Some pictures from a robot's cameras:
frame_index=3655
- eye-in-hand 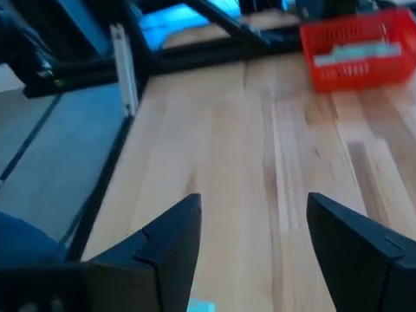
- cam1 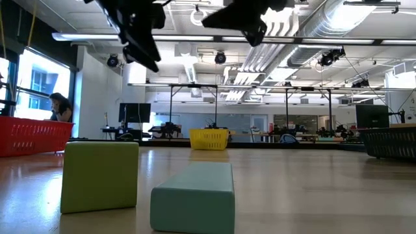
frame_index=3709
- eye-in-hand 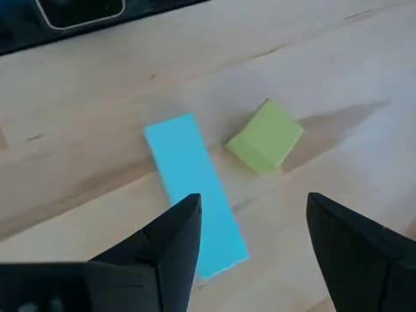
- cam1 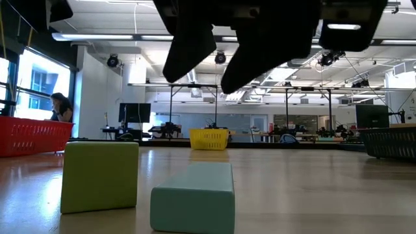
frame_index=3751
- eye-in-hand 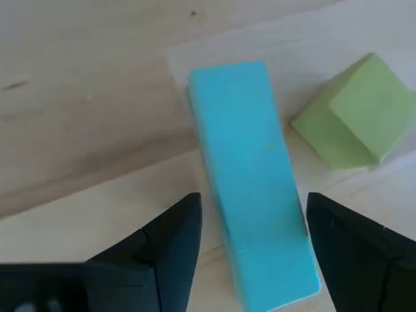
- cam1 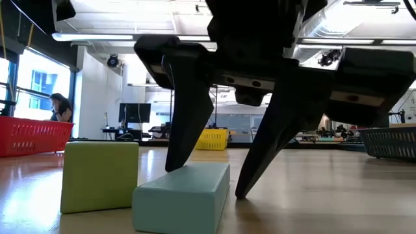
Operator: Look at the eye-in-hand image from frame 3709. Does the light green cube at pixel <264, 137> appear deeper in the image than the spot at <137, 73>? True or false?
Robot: false
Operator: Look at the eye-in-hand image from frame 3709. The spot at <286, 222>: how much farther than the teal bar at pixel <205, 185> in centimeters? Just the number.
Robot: 2.5
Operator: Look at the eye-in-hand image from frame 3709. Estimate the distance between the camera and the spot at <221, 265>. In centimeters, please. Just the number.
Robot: 15.3
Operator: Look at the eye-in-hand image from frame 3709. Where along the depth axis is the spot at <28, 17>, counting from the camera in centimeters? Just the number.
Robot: 16.9
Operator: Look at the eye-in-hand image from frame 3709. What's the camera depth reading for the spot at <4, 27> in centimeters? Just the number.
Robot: 16.8
